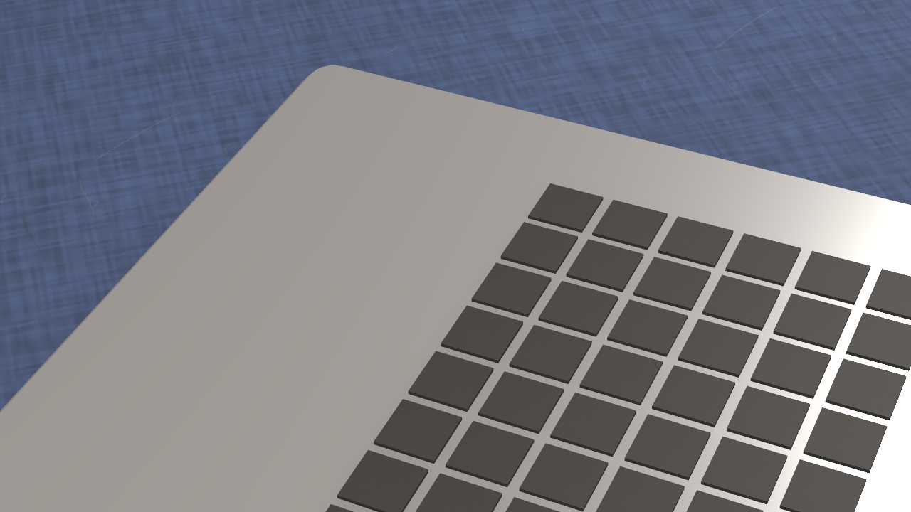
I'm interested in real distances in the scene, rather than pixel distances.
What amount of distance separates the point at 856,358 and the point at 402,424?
0.380 feet

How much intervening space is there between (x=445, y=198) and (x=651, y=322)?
3.02 inches

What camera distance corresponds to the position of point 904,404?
1.445ft

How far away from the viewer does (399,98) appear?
0.546 meters

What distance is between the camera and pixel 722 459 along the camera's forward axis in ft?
1.398

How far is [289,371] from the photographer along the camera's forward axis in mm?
454

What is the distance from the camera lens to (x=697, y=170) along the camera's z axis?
51.5 centimetres

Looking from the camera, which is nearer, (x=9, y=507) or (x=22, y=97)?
(x=9, y=507)

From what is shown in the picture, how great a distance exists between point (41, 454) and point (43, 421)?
0.038 feet

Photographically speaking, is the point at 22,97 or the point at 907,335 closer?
the point at 907,335

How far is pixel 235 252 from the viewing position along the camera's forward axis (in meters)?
0.491

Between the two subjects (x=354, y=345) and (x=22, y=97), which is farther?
(x=22, y=97)

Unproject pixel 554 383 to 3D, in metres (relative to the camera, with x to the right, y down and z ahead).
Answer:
(0.025, 0.032, 0.449)

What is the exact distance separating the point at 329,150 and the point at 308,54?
0.234 feet

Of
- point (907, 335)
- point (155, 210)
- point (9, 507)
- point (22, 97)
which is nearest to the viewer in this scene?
point (9, 507)

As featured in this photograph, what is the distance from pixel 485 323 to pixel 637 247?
0.052m

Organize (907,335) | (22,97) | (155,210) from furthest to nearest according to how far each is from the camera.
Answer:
(22,97), (155,210), (907,335)

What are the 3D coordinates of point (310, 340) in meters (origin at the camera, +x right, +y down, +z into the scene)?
(-0.037, 0.022, 0.463)

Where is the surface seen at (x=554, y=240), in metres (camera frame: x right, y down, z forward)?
(0.027, -0.004, 0.490)

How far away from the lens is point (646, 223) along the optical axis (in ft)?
1.625

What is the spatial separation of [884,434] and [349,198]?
164 millimetres

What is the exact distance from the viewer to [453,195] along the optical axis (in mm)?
508

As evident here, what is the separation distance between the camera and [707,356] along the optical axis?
17.86 inches
